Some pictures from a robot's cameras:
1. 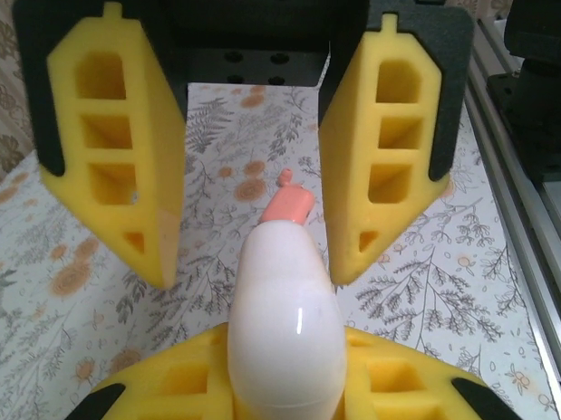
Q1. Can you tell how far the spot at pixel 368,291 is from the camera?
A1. Approximately 30 centimeters.

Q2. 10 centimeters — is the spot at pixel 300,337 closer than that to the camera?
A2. Yes.

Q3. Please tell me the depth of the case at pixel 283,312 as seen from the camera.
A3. Approximately 6 centimeters.

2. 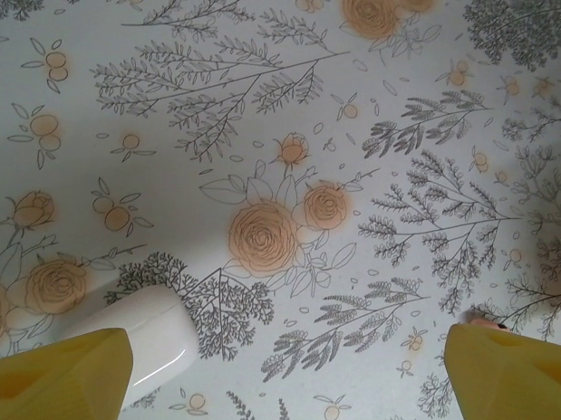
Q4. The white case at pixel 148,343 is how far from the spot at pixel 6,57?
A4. Approximately 16 centimeters.

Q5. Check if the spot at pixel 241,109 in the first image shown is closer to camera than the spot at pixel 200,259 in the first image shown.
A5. No.

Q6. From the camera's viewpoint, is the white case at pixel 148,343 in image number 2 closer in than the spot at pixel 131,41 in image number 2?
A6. Yes.

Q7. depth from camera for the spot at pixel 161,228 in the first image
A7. Approximately 9 centimeters.

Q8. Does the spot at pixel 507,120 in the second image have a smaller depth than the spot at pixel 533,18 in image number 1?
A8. Yes.

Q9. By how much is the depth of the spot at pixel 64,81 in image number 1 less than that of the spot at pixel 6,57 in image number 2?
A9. 11 centimeters.

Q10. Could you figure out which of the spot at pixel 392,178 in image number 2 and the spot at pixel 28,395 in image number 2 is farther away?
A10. The spot at pixel 392,178 in image number 2.

